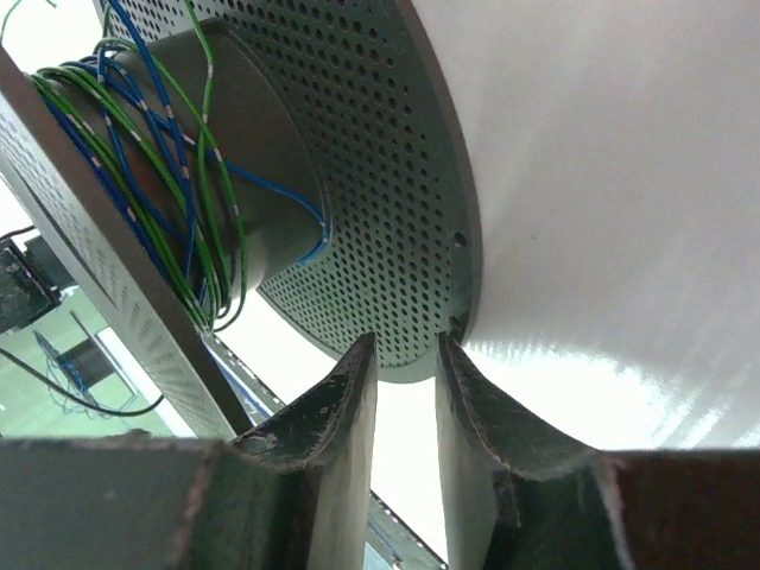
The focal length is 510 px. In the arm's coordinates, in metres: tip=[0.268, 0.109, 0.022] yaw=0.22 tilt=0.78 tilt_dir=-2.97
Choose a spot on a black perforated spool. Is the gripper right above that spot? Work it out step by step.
Black perforated spool: at (342, 50)
Spot straight below the gripper: (430, 323)
Error right in the image ≈ -0.032 m
Error up in the image ≈ 0.072 m
Image right, in the arm's axes = (cos(yaw), sin(yaw)) = (cos(0.22), sin(0.22)) = (0.976, 0.218)
Image up, in the arm's axes = (-sin(yaw), cos(yaw)) = (-0.218, 0.976)
Move = error right · image right + error up · image up = -0.032 · (0.976, 0.218) + 0.072 · (-0.218, 0.976) = (-0.047, 0.063) m
Goal = tip + move = (0.268, 0.109) + (-0.047, 0.063) = (0.221, 0.172) m
Distance to move = √((-0.047)² + 0.063²) = 0.079 m
Lined up (within 0.02 m)? 0.079 ≥ 0.02, so no
